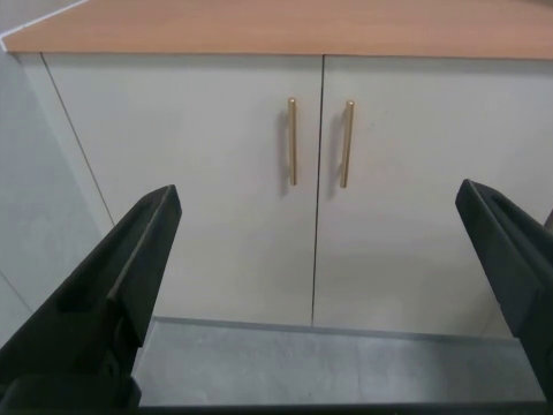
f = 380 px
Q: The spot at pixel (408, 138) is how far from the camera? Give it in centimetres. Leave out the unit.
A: 56.2
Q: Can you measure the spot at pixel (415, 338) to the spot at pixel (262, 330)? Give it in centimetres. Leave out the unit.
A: 42.7
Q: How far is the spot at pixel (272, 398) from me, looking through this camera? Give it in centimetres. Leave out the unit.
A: 91.6
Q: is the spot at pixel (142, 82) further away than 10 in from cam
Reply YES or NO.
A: YES
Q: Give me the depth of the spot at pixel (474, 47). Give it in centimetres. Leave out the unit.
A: 46.8
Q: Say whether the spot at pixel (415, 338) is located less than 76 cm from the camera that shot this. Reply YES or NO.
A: NO
